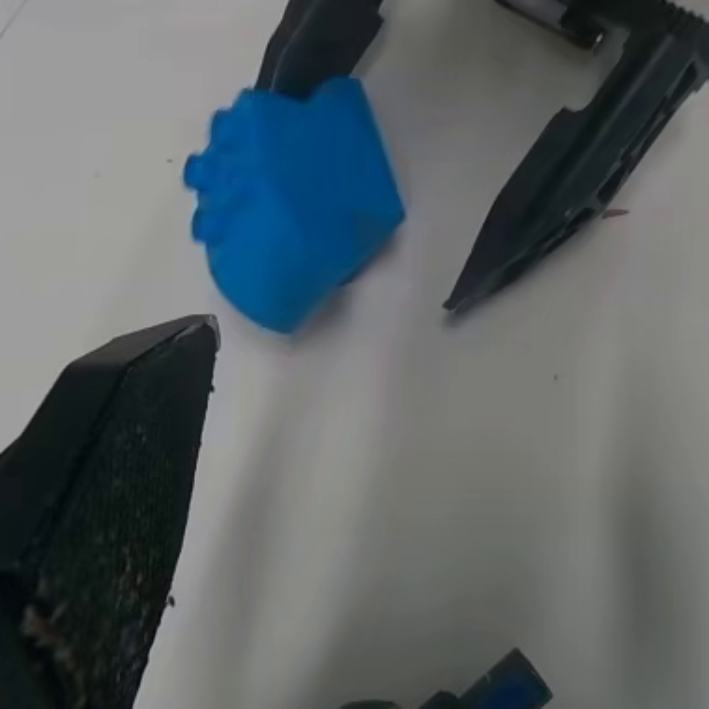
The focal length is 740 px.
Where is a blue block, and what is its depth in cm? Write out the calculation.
Location: (292, 182)
Opposite edges: (254, 89), (324, 301)
Span in the image = √((324 − 254)² + (301 − 89)²) = 223 px
Actual span ≈ 5.3 cm
Depth = focal length × actual span ÷ span in the image = 740 × 5.3 ÷ 223 = 17.6 cm
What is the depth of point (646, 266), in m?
0.18
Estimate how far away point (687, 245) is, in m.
0.18
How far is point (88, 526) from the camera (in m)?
0.06
